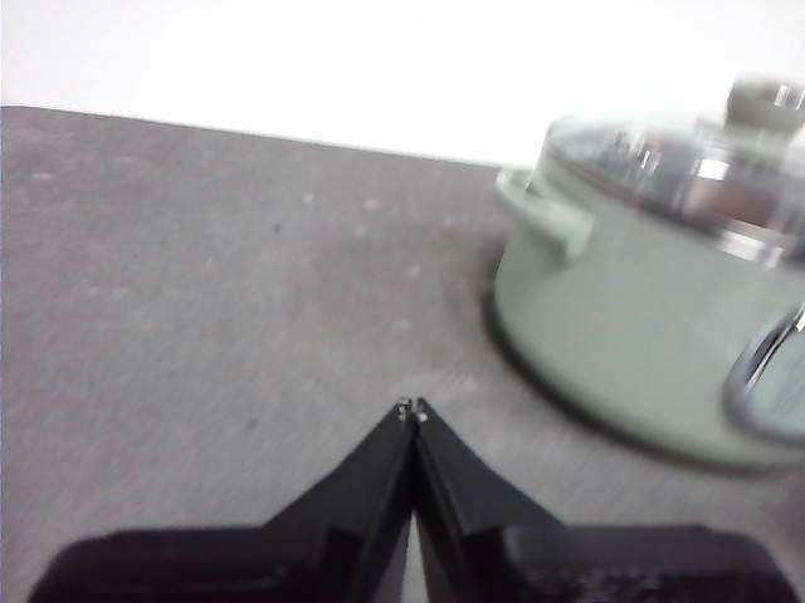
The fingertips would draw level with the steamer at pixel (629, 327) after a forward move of 0.163m.
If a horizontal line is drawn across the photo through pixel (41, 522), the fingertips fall above it.
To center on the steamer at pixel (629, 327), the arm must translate right.
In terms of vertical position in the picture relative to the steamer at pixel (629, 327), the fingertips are further down.
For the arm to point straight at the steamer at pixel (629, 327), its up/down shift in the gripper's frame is 0.046m down.
